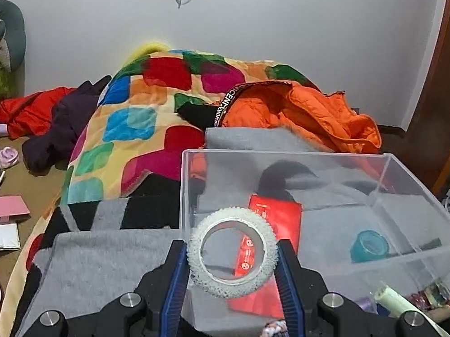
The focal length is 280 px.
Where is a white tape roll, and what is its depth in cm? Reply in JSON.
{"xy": [241, 219], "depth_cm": 11.7}
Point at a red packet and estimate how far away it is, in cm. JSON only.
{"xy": [283, 215], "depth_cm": 27.6}
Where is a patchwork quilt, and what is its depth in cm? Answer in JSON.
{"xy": [136, 135], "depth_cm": 60.5}
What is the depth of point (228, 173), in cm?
29.3
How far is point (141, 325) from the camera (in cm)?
7.0
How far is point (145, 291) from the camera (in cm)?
8.4
